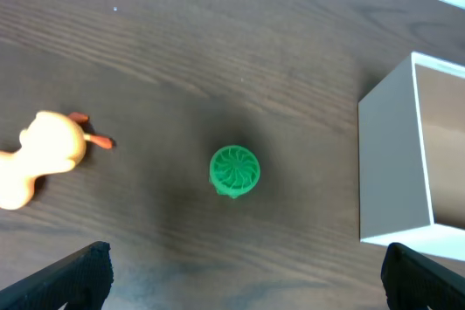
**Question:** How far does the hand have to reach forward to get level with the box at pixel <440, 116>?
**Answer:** I'd say 0.292 m.

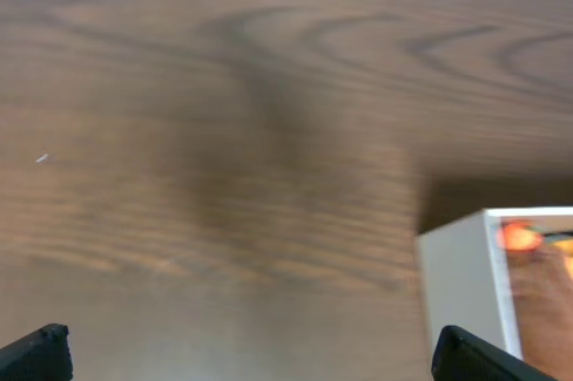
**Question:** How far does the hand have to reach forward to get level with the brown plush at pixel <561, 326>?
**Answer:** I'd say 0.107 m.

